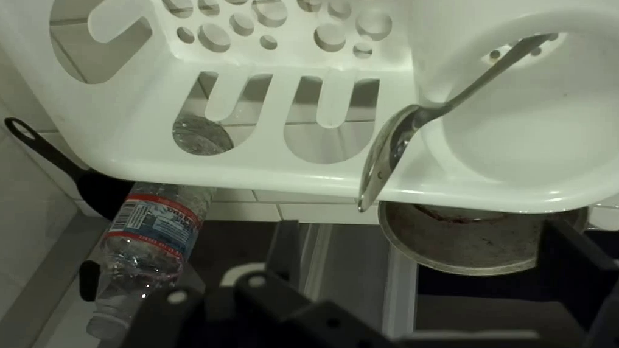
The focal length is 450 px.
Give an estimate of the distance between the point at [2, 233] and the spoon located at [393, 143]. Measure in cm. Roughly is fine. 47 centimeters
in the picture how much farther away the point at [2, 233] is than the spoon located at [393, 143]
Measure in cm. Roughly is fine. 29 centimeters
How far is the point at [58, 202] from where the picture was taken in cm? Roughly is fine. 56 centimeters
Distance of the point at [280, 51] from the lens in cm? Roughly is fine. 34 centimeters
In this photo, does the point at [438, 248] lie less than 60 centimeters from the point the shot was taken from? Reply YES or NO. YES
